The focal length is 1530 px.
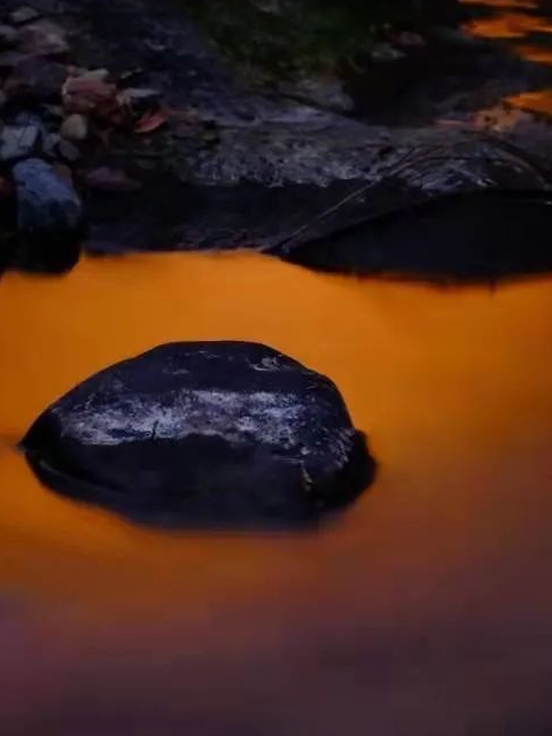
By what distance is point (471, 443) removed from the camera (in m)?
2.61

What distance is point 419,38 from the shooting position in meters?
5.19

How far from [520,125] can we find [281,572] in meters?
2.32

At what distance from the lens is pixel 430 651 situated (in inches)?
82.0

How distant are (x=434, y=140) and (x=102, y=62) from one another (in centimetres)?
103

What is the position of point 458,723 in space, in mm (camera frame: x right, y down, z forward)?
(229, 446, 1936)

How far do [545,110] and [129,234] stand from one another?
1532 mm

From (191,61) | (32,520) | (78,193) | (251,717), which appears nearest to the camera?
(251,717)

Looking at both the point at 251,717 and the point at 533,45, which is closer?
the point at 251,717

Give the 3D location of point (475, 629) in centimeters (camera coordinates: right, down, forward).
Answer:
(28, 36, 213)

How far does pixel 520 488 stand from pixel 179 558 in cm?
60

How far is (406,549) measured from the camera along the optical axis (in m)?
2.31

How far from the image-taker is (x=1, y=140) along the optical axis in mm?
3594

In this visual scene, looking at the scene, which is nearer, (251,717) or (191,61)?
(251,717)

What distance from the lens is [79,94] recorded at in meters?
3.92

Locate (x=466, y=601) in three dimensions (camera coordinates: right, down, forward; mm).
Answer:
(272, 332, 2197)

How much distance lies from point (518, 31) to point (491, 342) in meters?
2.70

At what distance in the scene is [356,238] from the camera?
3.40 metres

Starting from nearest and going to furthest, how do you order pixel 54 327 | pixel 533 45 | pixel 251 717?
pixel 251 717
pixel 54 327
pixel 533 45

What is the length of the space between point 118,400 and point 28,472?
0.20 meters

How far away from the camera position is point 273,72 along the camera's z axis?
4.50 metres

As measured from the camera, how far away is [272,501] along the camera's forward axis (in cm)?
229

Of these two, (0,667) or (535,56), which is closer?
(0,667)
